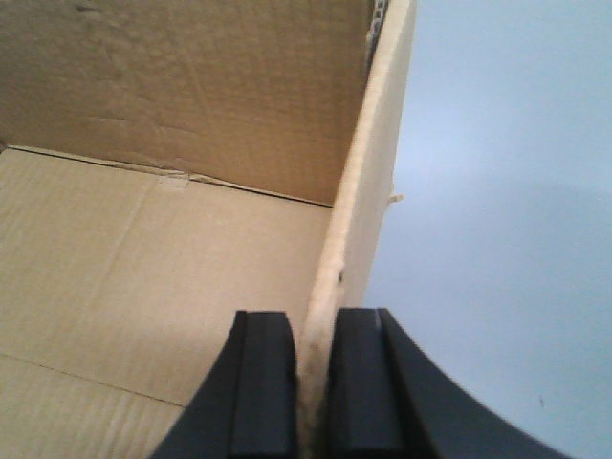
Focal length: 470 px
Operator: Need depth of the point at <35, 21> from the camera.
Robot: 0.244 meters.
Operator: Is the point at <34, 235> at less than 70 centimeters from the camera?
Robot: Yes.
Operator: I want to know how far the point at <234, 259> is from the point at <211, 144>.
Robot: 0.077 meters.
